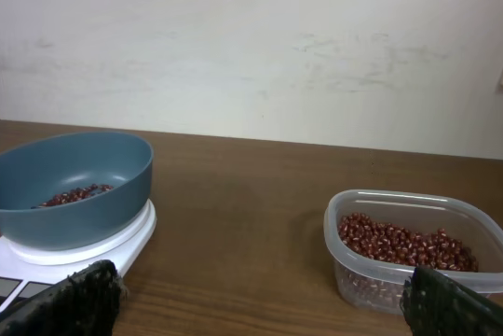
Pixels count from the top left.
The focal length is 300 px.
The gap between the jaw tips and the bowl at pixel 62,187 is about 37.9 cm.
